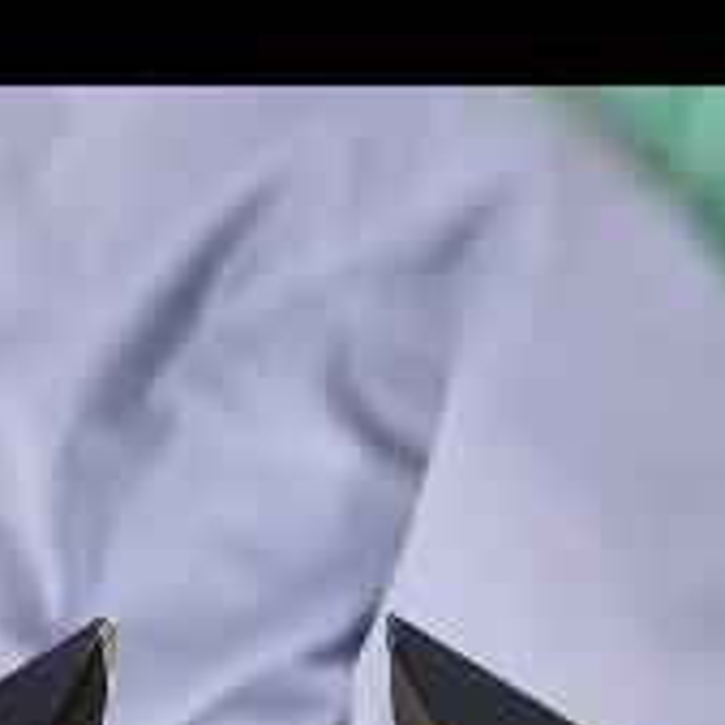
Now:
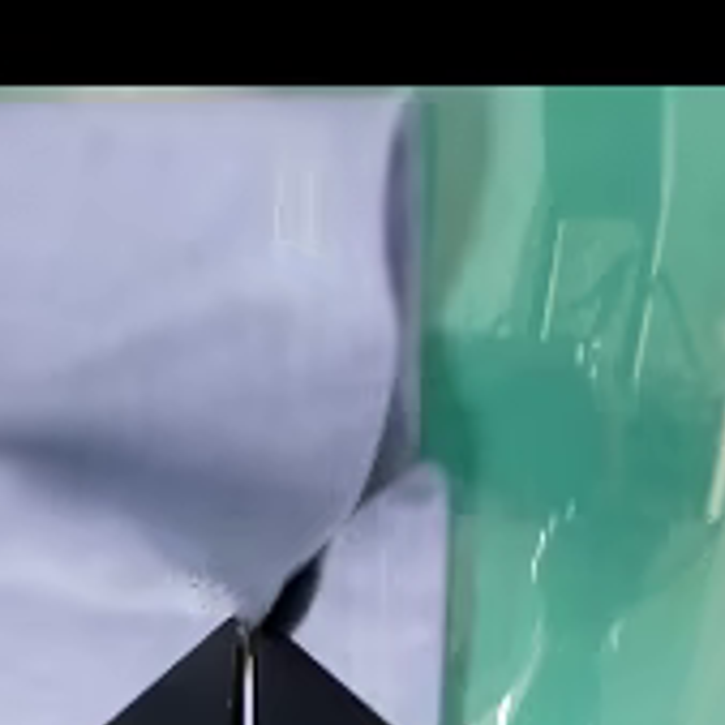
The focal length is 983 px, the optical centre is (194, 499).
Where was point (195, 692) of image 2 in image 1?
on the gripper
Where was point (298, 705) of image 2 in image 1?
on the gripper
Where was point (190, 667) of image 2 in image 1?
on the gripper
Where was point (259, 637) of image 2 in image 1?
on the gripper
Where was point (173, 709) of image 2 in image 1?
on the gripper
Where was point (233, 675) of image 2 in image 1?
on the gripper
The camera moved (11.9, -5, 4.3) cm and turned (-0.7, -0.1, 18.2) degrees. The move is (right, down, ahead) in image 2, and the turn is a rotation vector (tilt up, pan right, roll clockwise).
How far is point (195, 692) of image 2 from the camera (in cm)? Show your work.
Same point in image 1: it moves with the camera, so can't triangulate
Depth: about 13.3 cm
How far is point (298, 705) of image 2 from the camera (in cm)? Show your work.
Same point in image 1: it moves with the camera, so can't triangulate
Depth: about 12.9 cm
